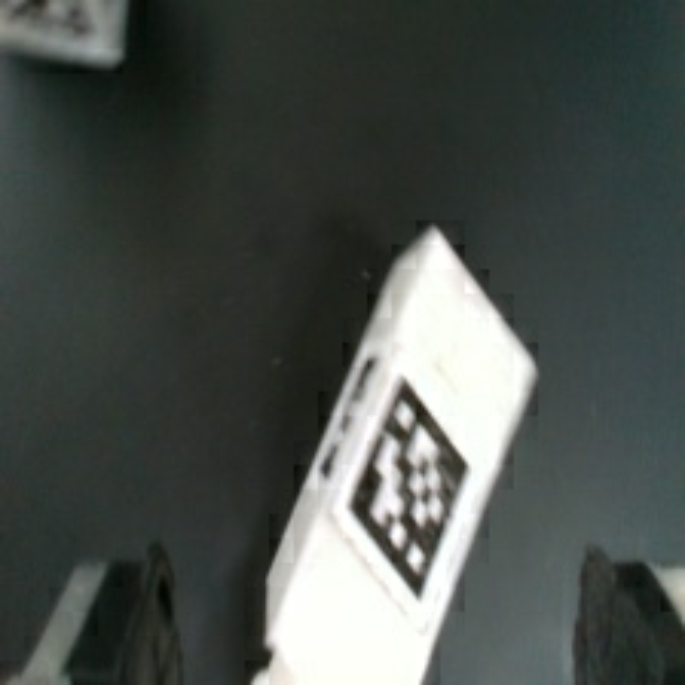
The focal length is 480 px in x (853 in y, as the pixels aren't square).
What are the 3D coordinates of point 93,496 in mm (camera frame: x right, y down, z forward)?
(-64, 23, 122)

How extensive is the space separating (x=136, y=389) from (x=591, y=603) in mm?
106

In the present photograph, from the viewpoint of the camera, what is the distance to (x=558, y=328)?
5.76 inches

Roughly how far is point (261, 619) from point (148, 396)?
0.044 m

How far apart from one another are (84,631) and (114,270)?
2.77 inches

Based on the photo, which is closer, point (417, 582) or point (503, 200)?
point (417, 582)

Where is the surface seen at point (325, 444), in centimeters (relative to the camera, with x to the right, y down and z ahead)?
(-0.6, 1.6, 12.5)

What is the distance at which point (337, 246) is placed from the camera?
0.136 m

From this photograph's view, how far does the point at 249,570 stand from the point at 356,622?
0.123ft

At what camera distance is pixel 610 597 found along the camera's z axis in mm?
75

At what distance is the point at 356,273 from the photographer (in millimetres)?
136

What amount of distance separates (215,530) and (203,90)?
6.6cm

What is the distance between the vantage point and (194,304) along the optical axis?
128mm

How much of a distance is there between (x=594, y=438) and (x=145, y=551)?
0.423 feet

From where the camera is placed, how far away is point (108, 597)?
7.2cm

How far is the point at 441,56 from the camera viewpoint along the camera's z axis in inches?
5.66

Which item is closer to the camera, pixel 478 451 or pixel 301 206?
pixel 478 451

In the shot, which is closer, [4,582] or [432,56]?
[4,582]

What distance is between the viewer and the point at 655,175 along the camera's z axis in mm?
155

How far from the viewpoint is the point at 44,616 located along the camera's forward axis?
11.9 centimetres

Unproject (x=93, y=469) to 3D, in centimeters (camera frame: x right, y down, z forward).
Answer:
(-6.4, 1.9, 12.2)
